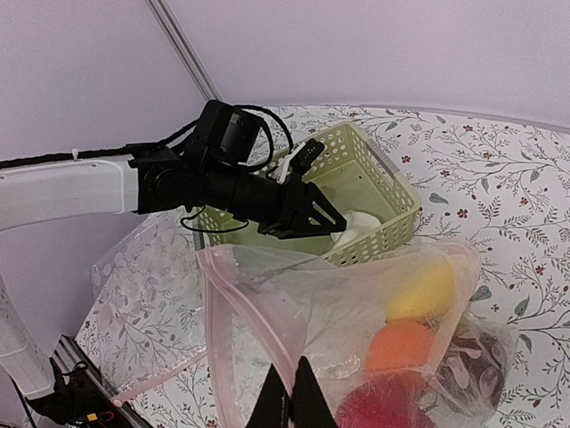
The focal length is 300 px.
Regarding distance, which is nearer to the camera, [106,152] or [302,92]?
[106,152]

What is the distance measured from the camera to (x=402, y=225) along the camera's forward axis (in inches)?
14.18

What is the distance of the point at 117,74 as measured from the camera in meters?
0.56

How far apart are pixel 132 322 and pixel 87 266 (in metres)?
0.21

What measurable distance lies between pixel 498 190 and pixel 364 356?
13.15 inches

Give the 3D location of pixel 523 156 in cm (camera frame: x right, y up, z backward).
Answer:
(40.3, 9.5, -40.0)

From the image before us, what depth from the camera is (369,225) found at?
42.3 cm

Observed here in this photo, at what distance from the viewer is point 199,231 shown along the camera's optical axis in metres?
0.46

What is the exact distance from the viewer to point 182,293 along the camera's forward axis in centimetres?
48.1

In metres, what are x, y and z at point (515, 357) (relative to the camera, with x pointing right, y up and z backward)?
(0.269, -0.170, -0.258)

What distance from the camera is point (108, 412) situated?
0.37m

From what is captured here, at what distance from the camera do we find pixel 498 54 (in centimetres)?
38.9

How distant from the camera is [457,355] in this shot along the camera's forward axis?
27.8 cm

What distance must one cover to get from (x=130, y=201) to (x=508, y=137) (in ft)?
1.93

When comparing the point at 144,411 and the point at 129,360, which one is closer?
the point at 144,411

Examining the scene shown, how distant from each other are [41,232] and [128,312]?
0.25 m

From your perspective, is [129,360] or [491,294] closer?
[491,294]

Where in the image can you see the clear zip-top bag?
(268, 295)
